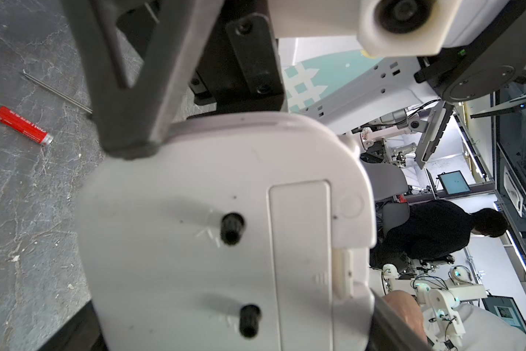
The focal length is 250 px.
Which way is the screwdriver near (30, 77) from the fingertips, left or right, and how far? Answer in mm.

left: 214 mm

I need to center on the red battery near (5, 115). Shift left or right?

left

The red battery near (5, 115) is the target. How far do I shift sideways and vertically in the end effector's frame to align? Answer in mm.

left: 211 mm, then up: 23 mm

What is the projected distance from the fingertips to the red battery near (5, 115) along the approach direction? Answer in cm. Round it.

16 cm

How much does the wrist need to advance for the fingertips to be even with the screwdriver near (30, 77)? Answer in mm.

212 mm

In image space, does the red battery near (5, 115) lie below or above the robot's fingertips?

above

